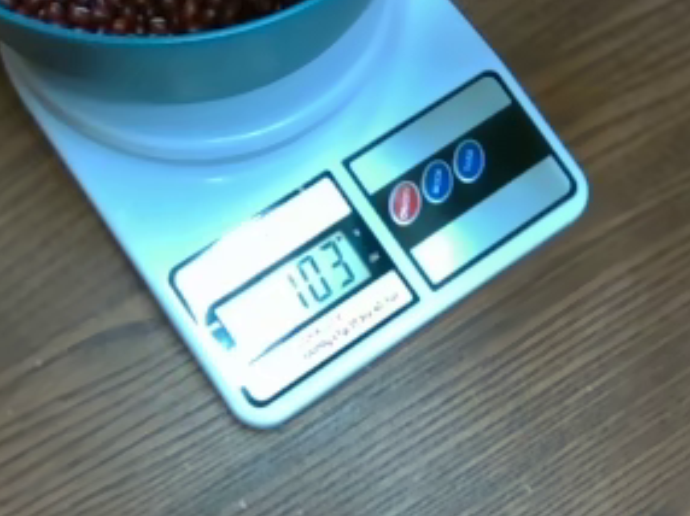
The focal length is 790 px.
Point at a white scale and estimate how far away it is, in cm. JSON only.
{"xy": [317, 203], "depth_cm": 27.1}
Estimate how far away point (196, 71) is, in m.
0.218
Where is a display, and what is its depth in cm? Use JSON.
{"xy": [312, 280], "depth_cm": 26.7}
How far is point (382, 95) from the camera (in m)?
0.280
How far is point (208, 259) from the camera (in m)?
0.265
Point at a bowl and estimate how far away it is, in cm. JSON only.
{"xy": [199, 66], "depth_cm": 21.3}
